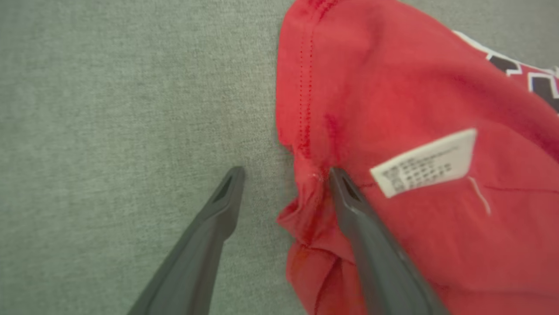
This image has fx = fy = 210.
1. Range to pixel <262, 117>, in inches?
4.2 inches
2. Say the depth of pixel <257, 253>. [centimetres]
10.0 centimetres
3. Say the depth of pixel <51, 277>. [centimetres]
8.2 centimetres
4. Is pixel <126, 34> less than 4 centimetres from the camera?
no
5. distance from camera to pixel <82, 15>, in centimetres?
9.6 centimetres
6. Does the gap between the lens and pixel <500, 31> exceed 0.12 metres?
yes
